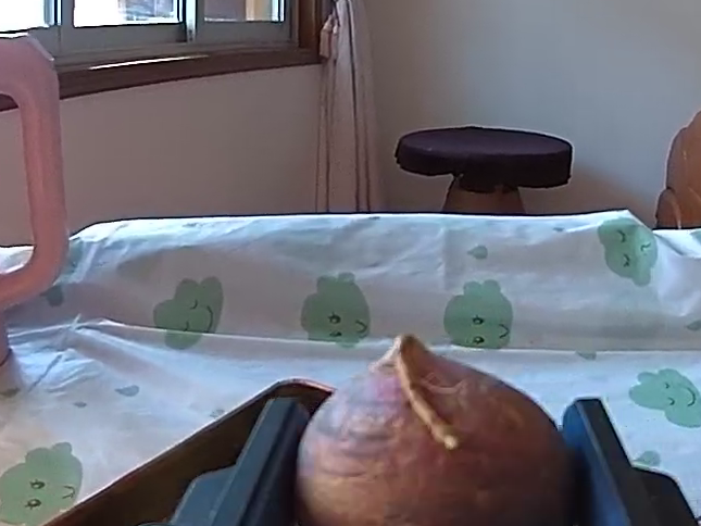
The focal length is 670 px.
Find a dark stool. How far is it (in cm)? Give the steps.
Location: (486, 163)
Opposite edges: (404, 170), (570, 170)
Size in pixels = 570 - 404 = 166 px
Physical size ≈ 54.3 cm
Distance = focal length · physical size / size in pixels = 670 · 54.3 / 166 = 219.2 cm
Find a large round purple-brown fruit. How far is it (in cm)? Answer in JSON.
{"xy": [432, 477], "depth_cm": 8.8}
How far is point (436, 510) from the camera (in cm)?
8.7
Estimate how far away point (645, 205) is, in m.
2.54
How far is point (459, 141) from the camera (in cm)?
223.3
